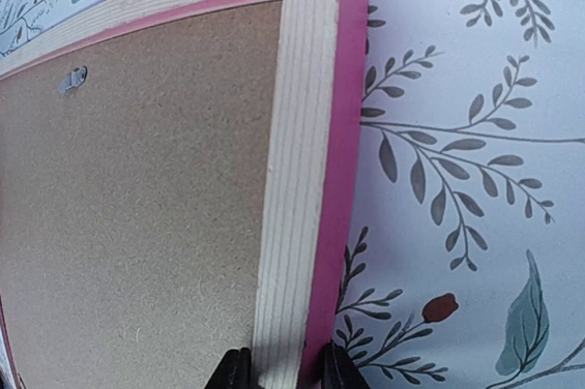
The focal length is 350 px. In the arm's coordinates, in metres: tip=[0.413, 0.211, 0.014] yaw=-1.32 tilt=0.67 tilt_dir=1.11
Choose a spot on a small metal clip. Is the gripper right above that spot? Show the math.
Small metal clip: pixel (77, 76)
Where the gripper would land: (284, 362)
Offset right in the image ≈ -0.121 m
Offset up in the image ≈ 0.107 m
Image right, in the arm's axes = (cos(yaw), sin(yaw)) = (cos(-1.32), sin(-1.32)) = (0.248, -0.969)
Image up, in the arm's axes = (-sin(yaw), cos(yaw)) = (0.969, 0.248)
Move = offset right × image right + offset up × image up = -0.121 × (0.248, -0.969) + 0.107 × (0.969, 0.248) = (0.074, 0.144) m
Goal = tip + move = (0.413, 0.211) + (0.074, 0.144) = (0.487, 0.355) m
Length of the move = √(0.074² + 0.144²) = 0.162 m
Lined up (within 0.02 m)? 0.162 ≥ 0.02, so no
